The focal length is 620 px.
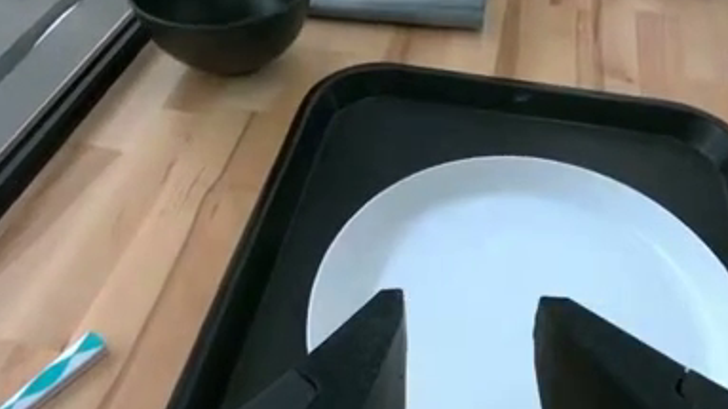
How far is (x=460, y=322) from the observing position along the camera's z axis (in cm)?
37.1

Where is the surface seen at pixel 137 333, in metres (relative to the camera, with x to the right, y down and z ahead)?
(-0.136, 0.079, 0.385)

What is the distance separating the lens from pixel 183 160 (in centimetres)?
48.0

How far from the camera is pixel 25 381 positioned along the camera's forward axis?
1.206ft

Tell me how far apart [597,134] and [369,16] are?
247 millimetres

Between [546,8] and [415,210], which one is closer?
[415,210]

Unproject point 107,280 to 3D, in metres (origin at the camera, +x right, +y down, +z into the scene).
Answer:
(-0.165, 0.049, 0.411)

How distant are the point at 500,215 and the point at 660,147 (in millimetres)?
156

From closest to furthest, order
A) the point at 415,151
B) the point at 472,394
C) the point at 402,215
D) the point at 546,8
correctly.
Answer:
the point at 472,394
the point at 402,215
the point at 415,151
the point at 546,8

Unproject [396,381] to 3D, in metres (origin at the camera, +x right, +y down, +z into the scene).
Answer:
(0.005, 0.025, 0.086)

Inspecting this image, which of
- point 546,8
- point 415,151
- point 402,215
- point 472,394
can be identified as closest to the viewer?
point 472,394

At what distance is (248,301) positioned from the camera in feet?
1.27

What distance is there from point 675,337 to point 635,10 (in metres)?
0.37

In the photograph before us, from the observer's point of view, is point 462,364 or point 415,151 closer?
point 462,364

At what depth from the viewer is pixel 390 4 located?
1.940ft

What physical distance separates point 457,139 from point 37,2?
2228mm

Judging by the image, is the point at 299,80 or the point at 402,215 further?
the point at 299,80

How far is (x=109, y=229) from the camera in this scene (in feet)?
1.44

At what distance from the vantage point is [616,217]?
1.373ft

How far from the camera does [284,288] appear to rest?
1.313 feet

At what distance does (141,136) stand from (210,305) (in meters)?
0.17

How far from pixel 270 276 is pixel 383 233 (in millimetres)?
78

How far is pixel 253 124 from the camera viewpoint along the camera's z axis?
1.653 ft
